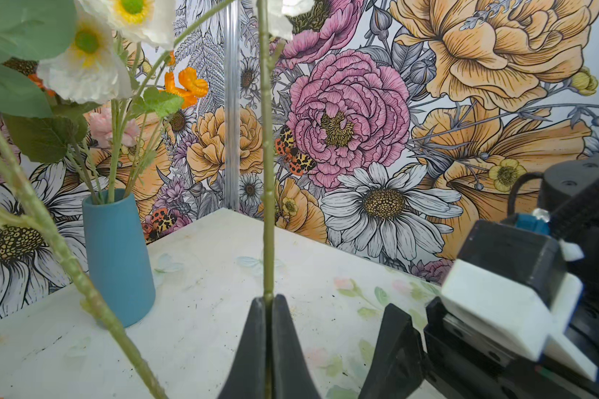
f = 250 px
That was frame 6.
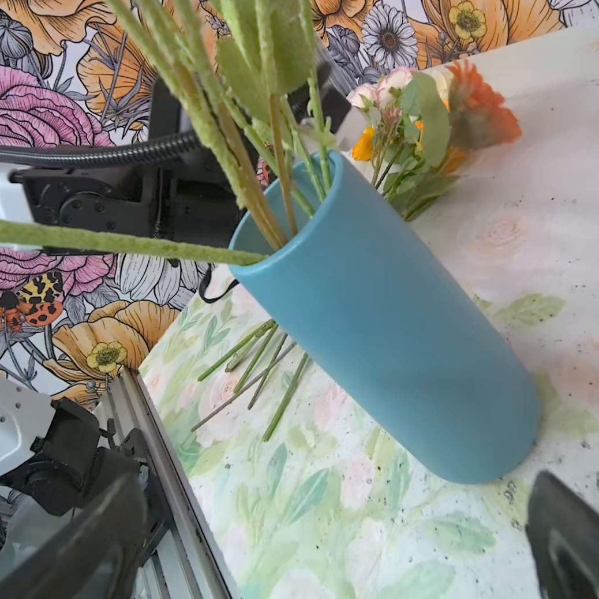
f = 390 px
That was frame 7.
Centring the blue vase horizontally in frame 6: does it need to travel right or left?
Right
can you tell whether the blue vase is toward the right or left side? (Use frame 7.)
Right
